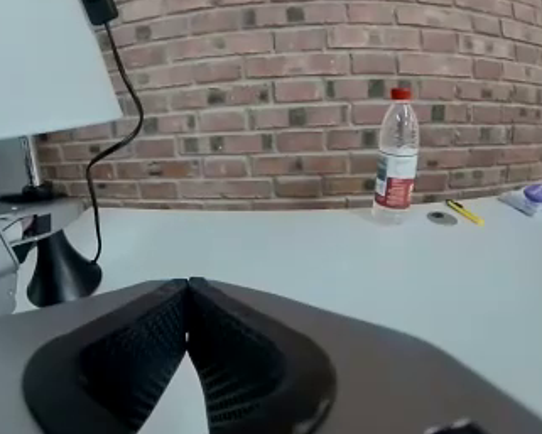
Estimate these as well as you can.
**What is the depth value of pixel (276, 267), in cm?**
approx. 37.1 cm

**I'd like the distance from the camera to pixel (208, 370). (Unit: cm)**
approx. 10.3 cm

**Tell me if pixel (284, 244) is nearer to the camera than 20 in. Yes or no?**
yes

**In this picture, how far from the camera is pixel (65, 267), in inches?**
approx. 9.3 in

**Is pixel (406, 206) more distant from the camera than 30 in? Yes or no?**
no

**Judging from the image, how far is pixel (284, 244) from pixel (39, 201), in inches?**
approx. 13.5 in

